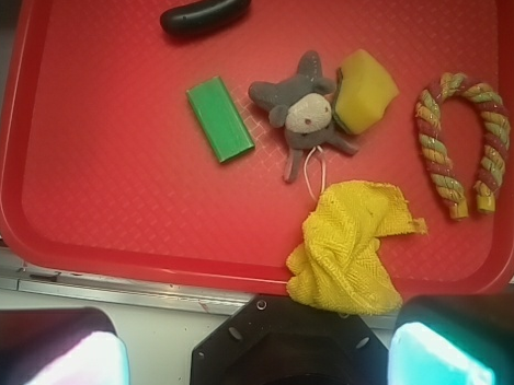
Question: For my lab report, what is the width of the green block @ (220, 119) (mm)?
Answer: The green block @ (220, 119): about 29mm.

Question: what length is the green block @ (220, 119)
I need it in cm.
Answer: Roughly 6.1cm at its longest.

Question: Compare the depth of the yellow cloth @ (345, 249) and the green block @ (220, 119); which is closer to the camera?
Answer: It looks like the yellow cloth is nearer.

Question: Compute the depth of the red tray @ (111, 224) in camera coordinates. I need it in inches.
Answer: Maybe 11.2in.

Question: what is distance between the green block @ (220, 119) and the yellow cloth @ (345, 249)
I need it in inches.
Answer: My estimate is 5.1in.

